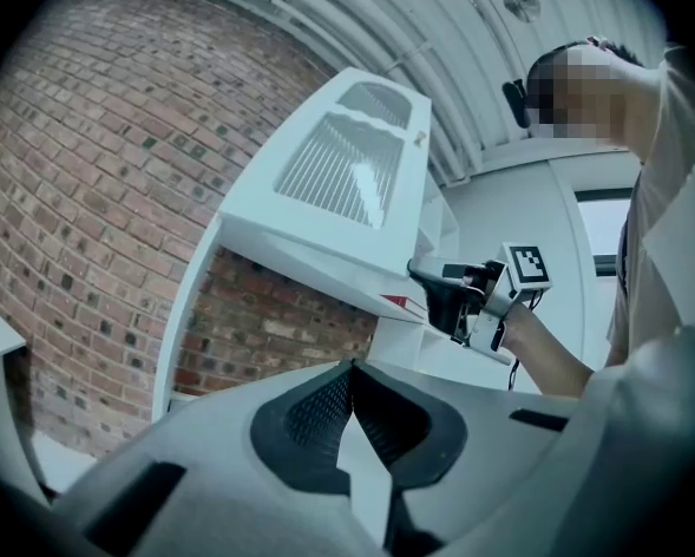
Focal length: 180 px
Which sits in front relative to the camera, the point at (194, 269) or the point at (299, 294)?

the point at (194, 269)

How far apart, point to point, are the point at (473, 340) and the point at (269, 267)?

20.3 inches

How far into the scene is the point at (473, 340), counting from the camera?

7.6 inches

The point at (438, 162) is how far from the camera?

46.2 inches

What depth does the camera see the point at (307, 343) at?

26.3 inches

